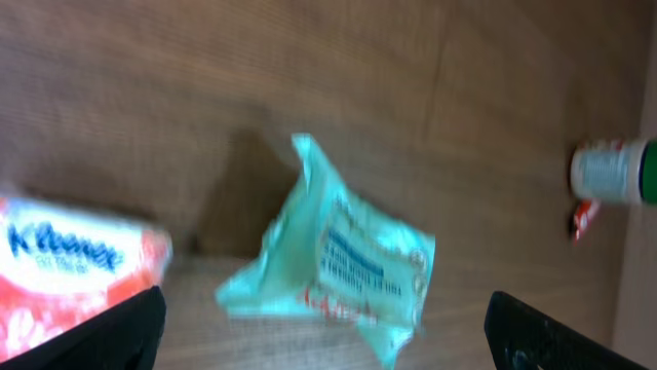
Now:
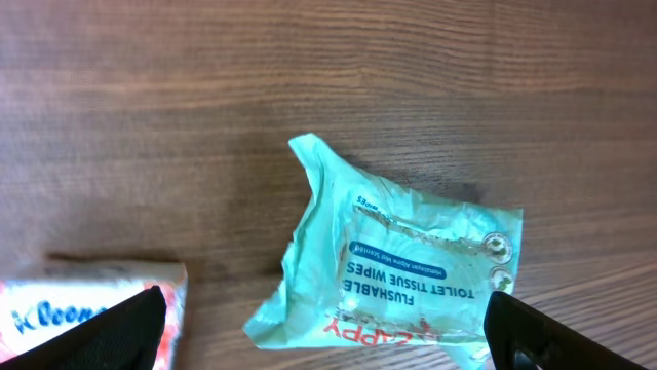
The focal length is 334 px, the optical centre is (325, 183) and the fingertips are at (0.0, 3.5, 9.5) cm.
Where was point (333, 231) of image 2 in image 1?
[318, 217]
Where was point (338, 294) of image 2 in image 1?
[315, 267]
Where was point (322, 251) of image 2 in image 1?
[307, 230]
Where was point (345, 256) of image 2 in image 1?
[324, 239]
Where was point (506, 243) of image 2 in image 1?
[424, 258]
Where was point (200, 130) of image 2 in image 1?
[208, 111]
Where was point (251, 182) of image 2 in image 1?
[239, 167]
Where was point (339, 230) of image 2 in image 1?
[322, 218]
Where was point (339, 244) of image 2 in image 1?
[322, 228]
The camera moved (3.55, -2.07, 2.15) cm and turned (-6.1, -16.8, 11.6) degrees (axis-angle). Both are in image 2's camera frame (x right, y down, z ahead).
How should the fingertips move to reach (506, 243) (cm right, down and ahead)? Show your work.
In image 1: (424, 258)
Lens distortion: small
Corrected for the turn = (424, 258) rotated by (6.1, 16.8, -11.6) degrees = (553, 195)
Disparity in y = 195 - 243 = -48 px
Pixels from centre = 195 - 183 = 12 px
Depth = (focal length · move down - pixels from centre · move ahead) / disparity = (334 · (-2.07) - 12 · 2.15) / (-48) = (-691.38 - 25.8) / (-48) = -717.18 / (-48) = 14.9 cm
Right of the camera = (x - centre x) · depth / focal length = (506 - 325) · 14.9 / 334 = 8.1 cm
Down from the camera = (y - centre y) · depth / focal length = (243 - 183) · 14.9 / 334 = 2.7 cm
Offset = (right, down, depth) - fingertips = (8.1, 2.7, 14.9) - (0.0, 3.5, 9.5) = (8.1, -0.8, 5.4) cm
Between the fingers? no
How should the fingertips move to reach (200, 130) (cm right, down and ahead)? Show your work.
In image 1: (208, 111)
Lens distortion: small
Corrected for the turn = (208, 111) rotated by (6.1, 16.8, -11.6) degrees = (293, 93)
Disparity in x = 293 - 200 = 93 px
Pixels from centre = 293 - 325 = -32 px
Depth = (focal length · move right - pixels from centre · move ahead) / disparity = (334 · 3.55 - (-32) · 2.15) / 93 = (1185.7 - (-68.8)) / 93 = 1254.5 / 93 = 13.5 cm
Right of the camera = (x - centre x) · depth / focal length = (200 - 325) · 13.5 / 334 = -5.1 cm
Down from the camera = (y - centre y) · depth / focal length = (130 - 183) · 13.5 / 334 = -2.1 cm
Offset = (right, down, depth) - fingertips = (-5.1, -2.1, 13.5) - (0.0, 3.5, 9.5) = (-5.1, -5.6, 4.0) cm
Between the fingers? no
